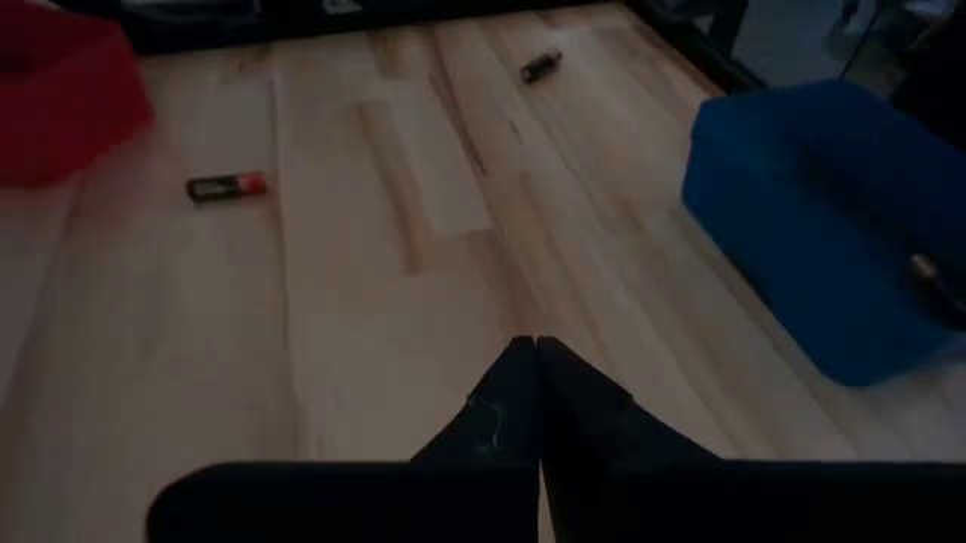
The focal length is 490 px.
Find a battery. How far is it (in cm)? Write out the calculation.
Position in the image: (222, 187)
Opposite edges: (188, 192), (264, 181)
Size in pixels = √((264 − 188)² + (192 − 181)²) = 77 px
Actual size ≈ 5.0 cm
Depth = focal length × actual size ÷ size in pixels = 490 × 5.0 ÷ 77 = 31.8 cm
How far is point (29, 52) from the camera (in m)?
0.404
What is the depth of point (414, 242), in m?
0.318
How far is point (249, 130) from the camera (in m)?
0.393
